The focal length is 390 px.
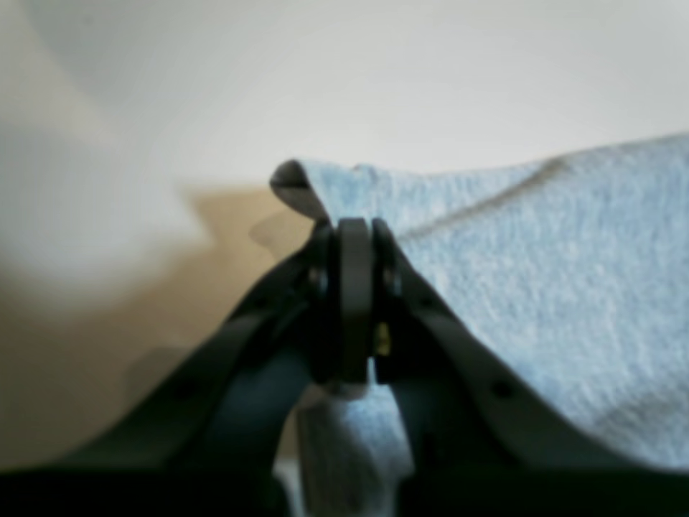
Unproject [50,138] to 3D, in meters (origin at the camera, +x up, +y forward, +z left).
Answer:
(0.050, 0.164, 0.123)

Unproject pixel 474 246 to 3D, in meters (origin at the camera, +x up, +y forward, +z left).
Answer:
(0.004, 0.135, -0.045)

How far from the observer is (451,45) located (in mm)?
146

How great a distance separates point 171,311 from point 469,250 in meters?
0.116

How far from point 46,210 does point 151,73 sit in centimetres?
7.1

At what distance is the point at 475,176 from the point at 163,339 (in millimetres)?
135

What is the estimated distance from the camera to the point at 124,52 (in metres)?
0.164

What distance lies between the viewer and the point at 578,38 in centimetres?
13.8

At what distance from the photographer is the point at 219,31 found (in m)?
0.161

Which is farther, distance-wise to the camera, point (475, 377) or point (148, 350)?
point (148, 350)

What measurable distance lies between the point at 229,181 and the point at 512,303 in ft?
0.377

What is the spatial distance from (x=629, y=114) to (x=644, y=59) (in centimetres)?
2.0

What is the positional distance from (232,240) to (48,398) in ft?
0.328

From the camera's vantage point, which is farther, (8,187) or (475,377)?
(8,187)

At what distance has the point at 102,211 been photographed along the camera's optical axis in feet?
0.523

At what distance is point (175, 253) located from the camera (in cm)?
15.5

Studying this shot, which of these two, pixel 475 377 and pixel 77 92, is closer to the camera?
pixel 475 377

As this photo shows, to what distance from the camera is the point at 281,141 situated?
0.503ft

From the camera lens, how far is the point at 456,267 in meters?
0.135

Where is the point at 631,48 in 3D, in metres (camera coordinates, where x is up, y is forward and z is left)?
(0.073, 0.134, -0.100)

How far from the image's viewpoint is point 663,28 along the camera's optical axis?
0.133 meters
